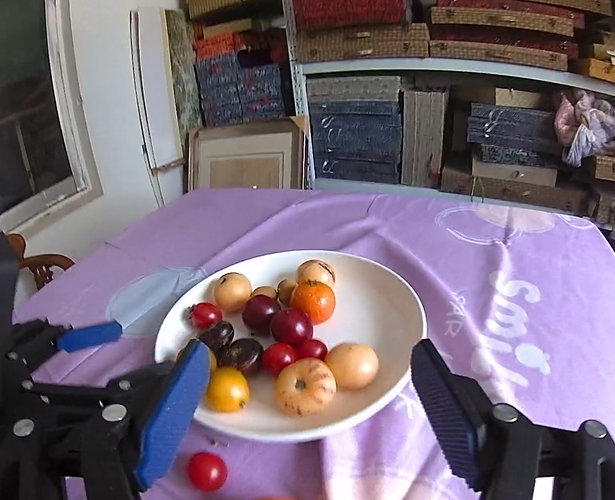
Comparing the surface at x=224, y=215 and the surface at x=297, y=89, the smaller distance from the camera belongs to the surface at x=224, y=215.
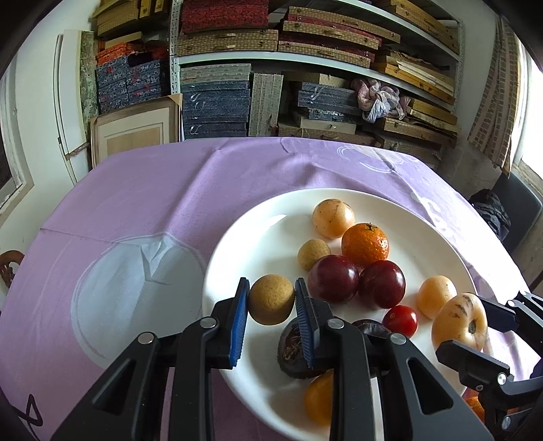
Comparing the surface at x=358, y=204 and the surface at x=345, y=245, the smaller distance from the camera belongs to the surface at x=345, y=245.
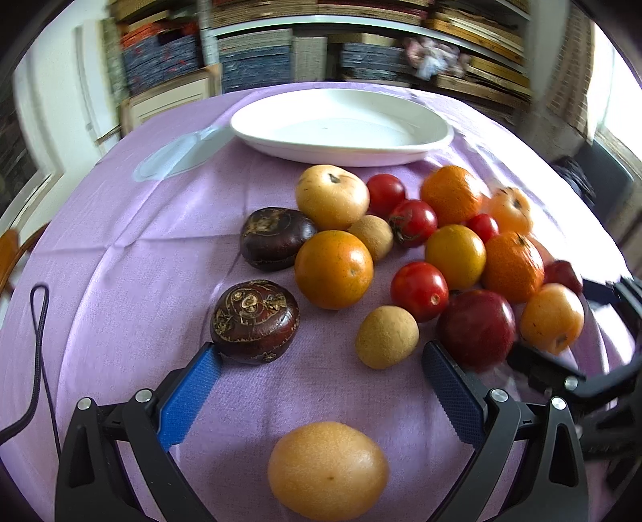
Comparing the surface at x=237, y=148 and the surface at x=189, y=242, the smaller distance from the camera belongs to the surface at x=189, y=242.
